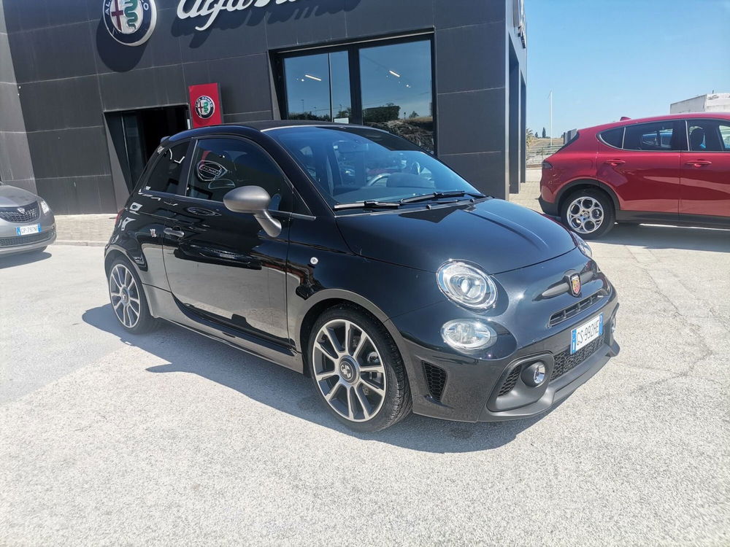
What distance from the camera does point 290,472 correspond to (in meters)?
2.63

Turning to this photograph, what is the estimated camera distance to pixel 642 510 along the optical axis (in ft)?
7.38

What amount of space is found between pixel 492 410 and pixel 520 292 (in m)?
0.59

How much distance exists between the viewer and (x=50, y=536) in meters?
2.25

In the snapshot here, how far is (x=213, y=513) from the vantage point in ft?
7.72

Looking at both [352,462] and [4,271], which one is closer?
[352,462]

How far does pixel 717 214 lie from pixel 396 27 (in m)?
6.76

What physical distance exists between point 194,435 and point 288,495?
0.85 metres

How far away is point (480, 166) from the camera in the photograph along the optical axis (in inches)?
418

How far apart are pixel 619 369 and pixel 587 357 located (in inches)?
35.0

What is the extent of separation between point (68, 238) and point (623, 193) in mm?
9854

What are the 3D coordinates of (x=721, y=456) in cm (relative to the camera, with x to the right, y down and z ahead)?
(173, 89, 259)

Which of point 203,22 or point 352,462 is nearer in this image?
point 352,462

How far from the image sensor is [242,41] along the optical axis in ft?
38.6

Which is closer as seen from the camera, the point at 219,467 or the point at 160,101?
the point at 219,467

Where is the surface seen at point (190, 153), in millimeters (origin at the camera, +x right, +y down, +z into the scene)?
(-1317, -908, 4027)

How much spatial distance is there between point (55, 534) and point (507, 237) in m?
2.57

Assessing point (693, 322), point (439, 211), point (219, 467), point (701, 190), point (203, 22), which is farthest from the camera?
point (203, 22)

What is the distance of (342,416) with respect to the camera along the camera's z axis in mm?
3000

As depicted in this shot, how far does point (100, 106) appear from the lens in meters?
13.2

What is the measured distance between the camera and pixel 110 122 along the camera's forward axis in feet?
44.0

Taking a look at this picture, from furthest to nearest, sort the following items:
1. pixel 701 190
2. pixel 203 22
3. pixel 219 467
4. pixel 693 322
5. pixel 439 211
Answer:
pixel 203 22, pixel 701 190, pixel 693 322, pixel 439 211, pixel 219 467

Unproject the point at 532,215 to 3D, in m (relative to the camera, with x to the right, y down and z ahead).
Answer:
(1.10, -0.38, 3.48)
